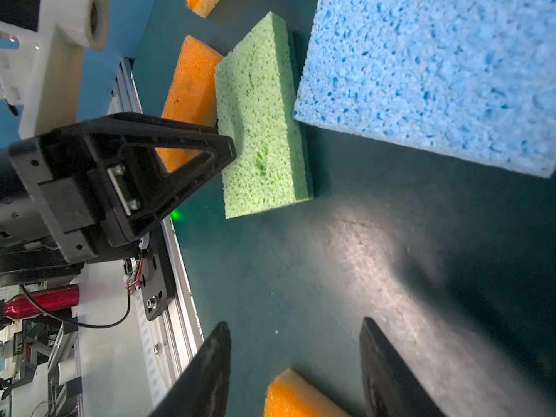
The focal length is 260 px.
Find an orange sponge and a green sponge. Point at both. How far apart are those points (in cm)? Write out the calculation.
Orange sponge: pixel (191, 99), depth ≈ 23.5 cm
Green sponge: pixel (265, 182), depth ≈ 16.6 cm
Gap across the image ≈ 10.3 cm
Depth gap = 23.5 - 16.6 = 6.9 cm
Distance = sqrt(gap across the image^2 + depth gap^2) = sqrt(10.3^2 + 6.9^2) = 12.4 cm
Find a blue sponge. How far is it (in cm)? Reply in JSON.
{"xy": [450, 63], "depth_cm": 10.5}
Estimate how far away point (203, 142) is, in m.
0.17
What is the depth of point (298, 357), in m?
0.17
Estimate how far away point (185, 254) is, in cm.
27.3
